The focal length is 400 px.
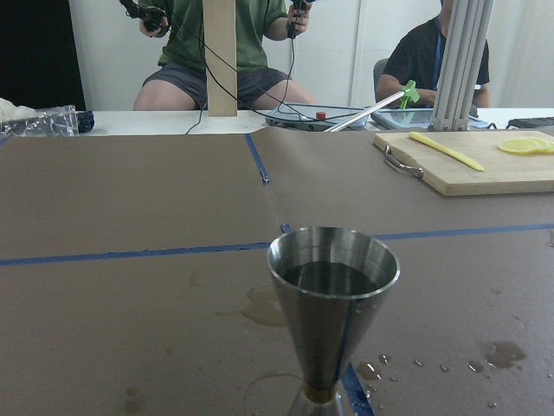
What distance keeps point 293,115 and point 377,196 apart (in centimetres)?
77.6

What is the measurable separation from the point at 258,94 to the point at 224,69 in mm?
330

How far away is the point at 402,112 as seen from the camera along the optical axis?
1.303 metres

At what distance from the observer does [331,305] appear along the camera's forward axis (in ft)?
0.411

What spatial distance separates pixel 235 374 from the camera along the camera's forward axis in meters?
0.241

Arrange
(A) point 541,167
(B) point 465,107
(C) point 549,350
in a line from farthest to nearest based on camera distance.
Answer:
(B) point 465,107, (A) point 541,167, (C) point 549,350

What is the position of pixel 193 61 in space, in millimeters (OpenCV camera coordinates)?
(-327, -581, 1567)

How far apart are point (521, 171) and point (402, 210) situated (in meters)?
0.211

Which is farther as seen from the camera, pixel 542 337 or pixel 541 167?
pixel 541 167

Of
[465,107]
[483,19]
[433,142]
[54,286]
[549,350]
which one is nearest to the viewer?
[549,350]

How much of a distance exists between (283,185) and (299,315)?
390 millimetres

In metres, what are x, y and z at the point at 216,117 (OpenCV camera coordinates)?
(-0.194, -0.298, 1.291)

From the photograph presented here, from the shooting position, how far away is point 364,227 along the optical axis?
1.369 feet

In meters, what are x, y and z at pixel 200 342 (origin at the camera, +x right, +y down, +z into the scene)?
(-0.050, 0.087, 0.264)

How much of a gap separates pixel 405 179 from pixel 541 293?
251 millimetres

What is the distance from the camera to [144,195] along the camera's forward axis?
0.477 meters

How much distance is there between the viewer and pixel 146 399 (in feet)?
0.734

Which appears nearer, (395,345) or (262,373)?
(262,373)

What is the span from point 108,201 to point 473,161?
0.479m

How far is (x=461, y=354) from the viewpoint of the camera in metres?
0.261

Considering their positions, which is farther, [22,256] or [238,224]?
[238,224]

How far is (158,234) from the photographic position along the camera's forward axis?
0.392m

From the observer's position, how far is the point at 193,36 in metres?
1.531
